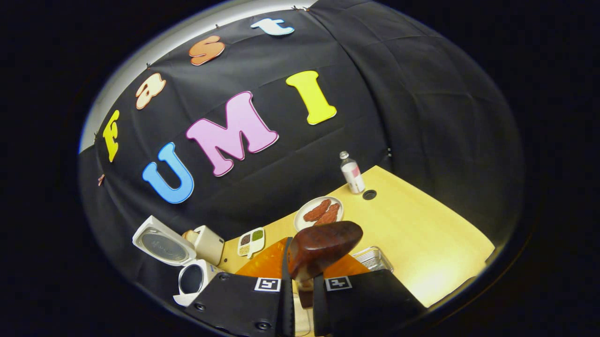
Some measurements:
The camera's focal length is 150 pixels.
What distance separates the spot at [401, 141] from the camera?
around 71.8cm

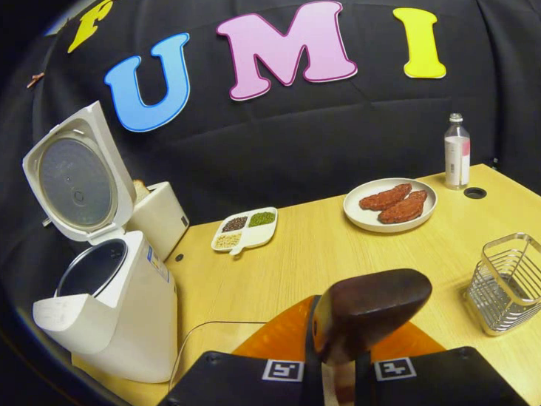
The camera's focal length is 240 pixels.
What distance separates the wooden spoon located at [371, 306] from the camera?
around 5.9cm

